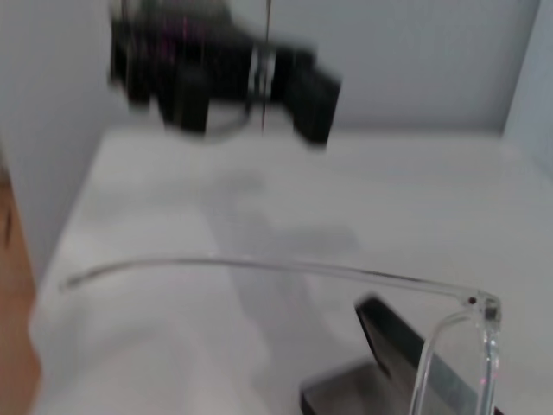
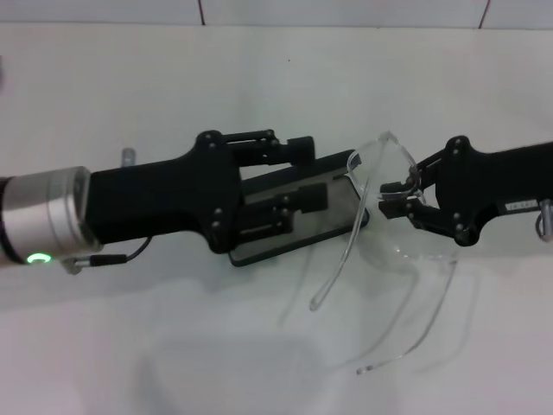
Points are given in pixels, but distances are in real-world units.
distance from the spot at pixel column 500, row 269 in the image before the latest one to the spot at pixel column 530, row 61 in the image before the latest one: 14.1 in
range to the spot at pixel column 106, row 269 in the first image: 20.0 in
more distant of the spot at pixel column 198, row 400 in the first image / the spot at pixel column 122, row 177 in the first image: the spot at pixel column 122, row 177 in the first image
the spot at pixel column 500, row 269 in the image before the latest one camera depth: 21.5 in
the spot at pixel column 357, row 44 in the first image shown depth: 29.3 in
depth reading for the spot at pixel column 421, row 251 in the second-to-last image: 22.4 in
